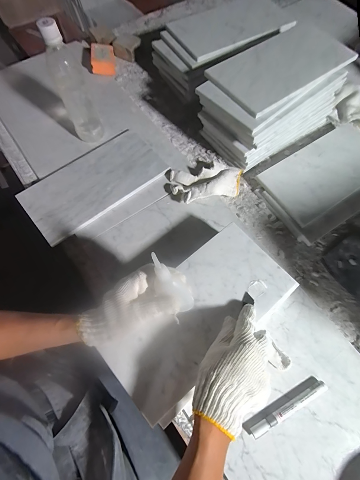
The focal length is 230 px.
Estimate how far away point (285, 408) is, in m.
0.36
